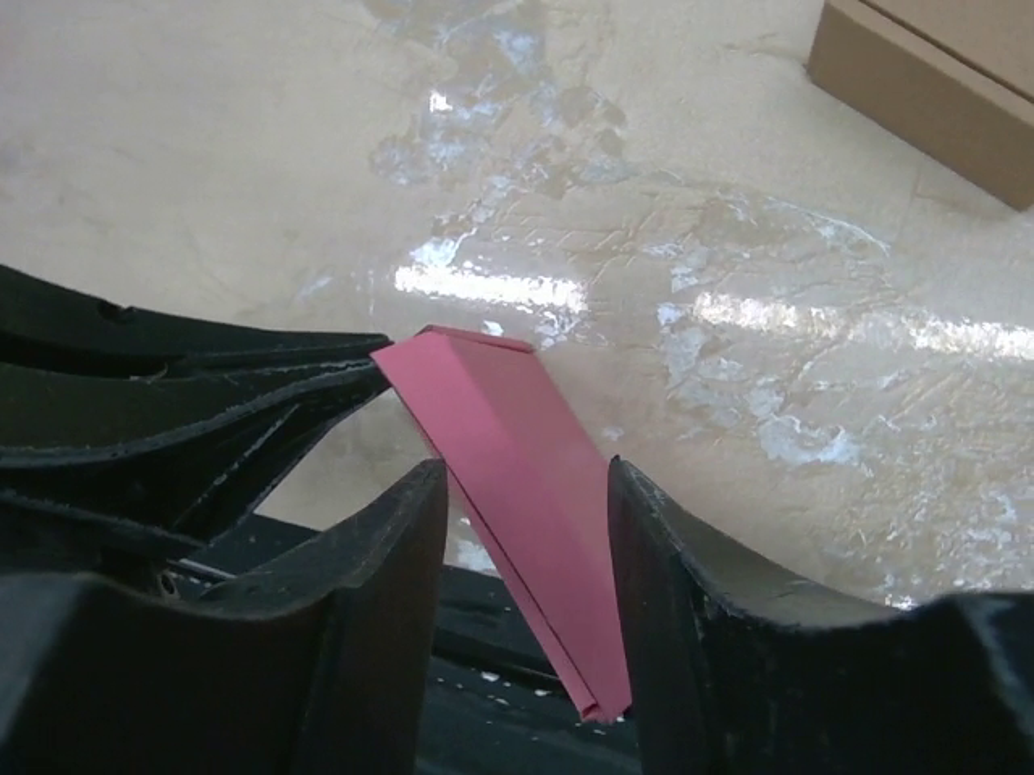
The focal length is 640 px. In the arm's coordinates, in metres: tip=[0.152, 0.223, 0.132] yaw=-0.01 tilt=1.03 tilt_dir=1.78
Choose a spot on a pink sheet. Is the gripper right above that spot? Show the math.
Pink sheet: pixel (479, 394)
Where the gripper would land: (626, 473)
Error right in the image ≈ -0.028 m
Error up in the image ≈ 0.024 m
Image right, in the arm's axes = (cos(yaw), sin(yaw)) = (cos(-0.01), sin(-0.01)) = (1.000, -0.010)
Image up, in the arm's axes = (-sin(yaw), cos(yaw)) = (0.010, 1.000)
Move = error right × image right + error up × image up = -0.028 × (1.000, -0.010) + 0.024 × (0.010, 1.000) = (-0.028, 0.024) m
Goal = tip + move = (0.152, 0.223) + (-0.028, 0.024) = (0.124, 0.247) m
Distance to move = √((-0.028)² + 0.024²) = 0.037 m
Lined up (within 0.02 m)? 0.037 ≥ 0.02, so no
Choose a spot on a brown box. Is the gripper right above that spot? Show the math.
Brown box: pixel (939, 71)
Where the gripper would land: (626, 473)
Error right in the image ≈ 0.108 m
Error up in the image ≈ 0.119 m
Image right, in the arm's axes = (cos(yaw), sin(yaw)) = (cos(-0.01), sin(-0.01)) = (1.000, -0.010)
Image up, in the arm's axes = (-sin(yaw), cos(yaw)) = (0.010, 1.000)
Move = error right × image right + error up × image up = 0.108 × (1.000, -0.010) + 0.119 × (0.010, 1.000) = (0.109, 0.118) m
Goal = tip + move = (0.152, 0.223) + (0.109, 0.118) = (0.261, 0.341) m
Distance to move = √(0.109² + 0.118²) = 0.161 m
Lined up (within 0.02 m)? 0.161 ≥ 0.02, so no
